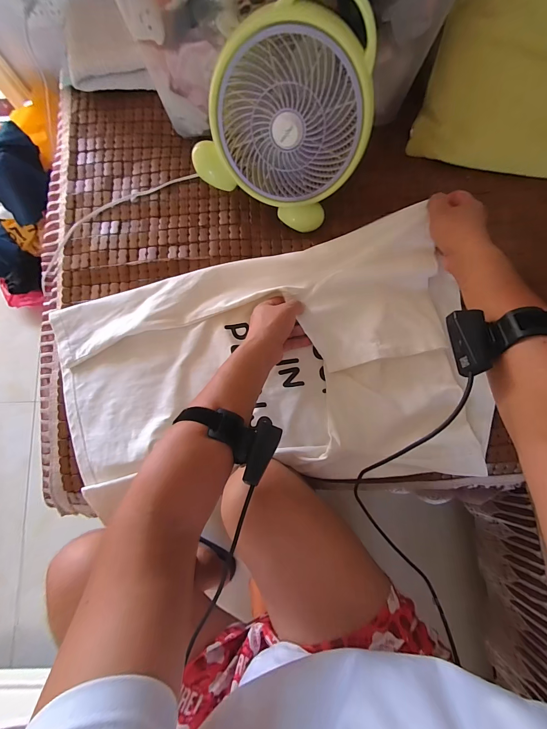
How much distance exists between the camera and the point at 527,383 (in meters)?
0.302

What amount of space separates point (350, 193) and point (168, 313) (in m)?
0.365

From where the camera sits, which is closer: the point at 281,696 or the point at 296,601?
the point at 281,696

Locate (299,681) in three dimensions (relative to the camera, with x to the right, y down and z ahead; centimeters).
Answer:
(2.5, 29.7, 29.4)

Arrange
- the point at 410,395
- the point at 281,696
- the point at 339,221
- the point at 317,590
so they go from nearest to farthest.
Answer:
the point at 281,696, the point at 317,590, the point at 410,395, the point at 339,221

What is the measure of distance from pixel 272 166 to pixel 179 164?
0.220 meters

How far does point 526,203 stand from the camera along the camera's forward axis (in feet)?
1.813

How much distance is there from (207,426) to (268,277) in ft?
0.888

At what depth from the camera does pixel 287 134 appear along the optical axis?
1.316 feet

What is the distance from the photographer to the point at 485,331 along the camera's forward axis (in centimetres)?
32.9

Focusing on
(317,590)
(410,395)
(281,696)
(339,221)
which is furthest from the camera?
(339,221)

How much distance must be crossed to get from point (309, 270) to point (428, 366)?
0.784 ft

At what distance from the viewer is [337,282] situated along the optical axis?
0.485m

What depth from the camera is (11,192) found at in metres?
0.710

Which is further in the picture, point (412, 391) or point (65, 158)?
point (65, 158)

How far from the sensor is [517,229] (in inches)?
21.76

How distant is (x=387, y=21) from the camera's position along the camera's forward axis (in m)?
0.421

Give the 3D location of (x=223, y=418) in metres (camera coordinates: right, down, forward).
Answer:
(-0.055, 0.059, 0.344)

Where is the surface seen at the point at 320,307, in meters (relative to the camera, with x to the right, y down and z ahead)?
(0.074, -0.089, 0.492)

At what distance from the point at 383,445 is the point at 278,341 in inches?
9.39

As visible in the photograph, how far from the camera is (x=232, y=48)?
36.5 centimetres

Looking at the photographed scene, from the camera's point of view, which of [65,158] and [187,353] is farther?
[65,158]

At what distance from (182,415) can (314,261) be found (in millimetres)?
301
